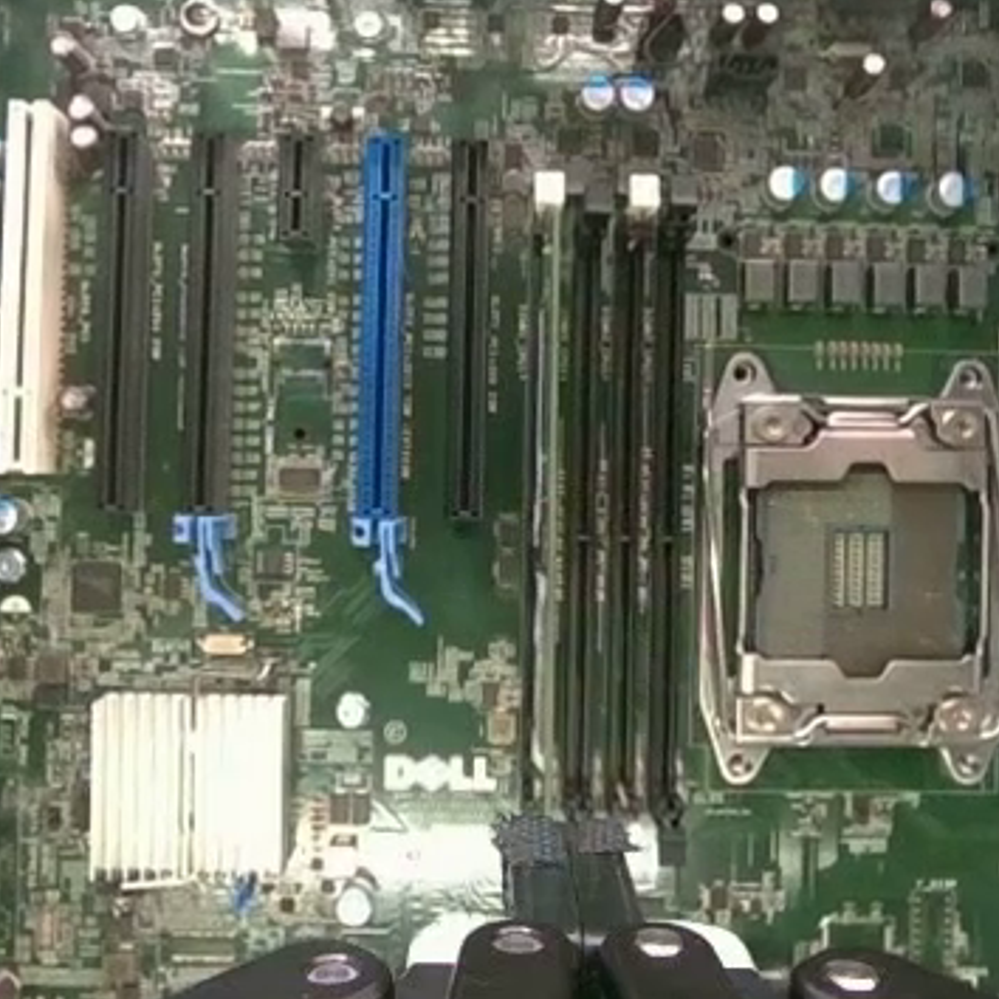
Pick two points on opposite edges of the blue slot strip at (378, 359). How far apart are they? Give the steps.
Real size ≈ 10.9 cm
Edge pixels: (370, 134), (387, 602)
Apparent size = √((387 - 370)² + (602 - 134)²) = 468 px
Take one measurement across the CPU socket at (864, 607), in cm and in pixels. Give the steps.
Real size ≈ 8.2 cm
Edge pixels: (862, 397), (866, 742)
Apparent size = √((866 - 862)² + (742 - 397)²) = 345 px
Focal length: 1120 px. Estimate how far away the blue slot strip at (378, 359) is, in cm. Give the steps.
Distance = focal length × real size / apparent size = 1120 × 10.9 / 468 = 26.1 cm
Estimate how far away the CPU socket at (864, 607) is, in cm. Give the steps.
Distance = focal length × real size / apparent size = 1120 × 8.2 / 345 = 26.6 cm
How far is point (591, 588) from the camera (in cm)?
26.6
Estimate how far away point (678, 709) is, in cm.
26.6
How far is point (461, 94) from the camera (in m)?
0.271
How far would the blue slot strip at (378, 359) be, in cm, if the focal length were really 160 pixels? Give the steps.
Distance = focal length × real size / apparent size = 160 × 10.9 / 468 = 3.7 cm
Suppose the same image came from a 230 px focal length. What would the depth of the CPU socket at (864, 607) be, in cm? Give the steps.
Distance = focal length × real size / apparent size = 230 × 8.2 / 345 = 5.5 cm
